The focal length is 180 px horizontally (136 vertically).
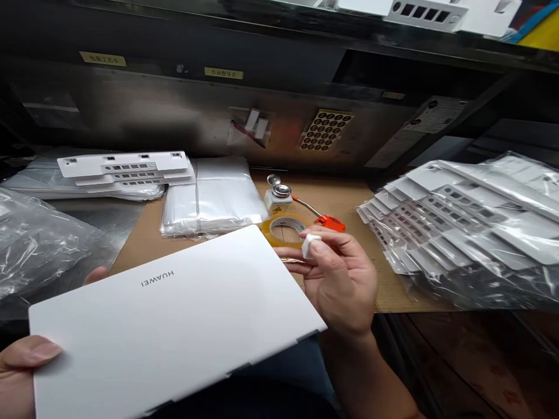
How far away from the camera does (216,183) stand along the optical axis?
443mm

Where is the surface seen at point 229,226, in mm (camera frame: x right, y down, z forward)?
(-107, 49, 376)

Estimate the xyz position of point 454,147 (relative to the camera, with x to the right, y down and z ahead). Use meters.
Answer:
(0.611, -0.291, 0.759)

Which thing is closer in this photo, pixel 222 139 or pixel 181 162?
pixel 181 162

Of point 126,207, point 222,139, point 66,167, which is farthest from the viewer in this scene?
point 222,139

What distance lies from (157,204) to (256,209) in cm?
24.1

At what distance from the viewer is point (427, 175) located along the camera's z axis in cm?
36.3

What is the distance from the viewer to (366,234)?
503 millimetres

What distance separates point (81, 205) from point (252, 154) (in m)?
0.477

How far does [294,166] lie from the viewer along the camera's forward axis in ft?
2.058

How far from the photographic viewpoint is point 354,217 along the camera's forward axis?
53.9 centimetres

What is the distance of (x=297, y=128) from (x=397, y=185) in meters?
0.307

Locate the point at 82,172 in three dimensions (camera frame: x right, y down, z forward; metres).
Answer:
(-0.377, -0.095, 0.294)

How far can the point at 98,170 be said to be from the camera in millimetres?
305

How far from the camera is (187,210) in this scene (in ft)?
1.195

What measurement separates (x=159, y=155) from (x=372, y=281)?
17.67 inches

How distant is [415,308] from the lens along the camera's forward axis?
1.251ft

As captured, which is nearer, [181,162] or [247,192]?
[181,162]

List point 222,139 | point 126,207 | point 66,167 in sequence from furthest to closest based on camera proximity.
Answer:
point 222,139, point 126,207, point 66,167

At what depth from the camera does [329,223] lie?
0.469 metres

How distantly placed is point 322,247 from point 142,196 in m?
0.416

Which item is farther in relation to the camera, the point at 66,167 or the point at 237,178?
the point at 237,178

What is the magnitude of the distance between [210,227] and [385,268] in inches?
15.68
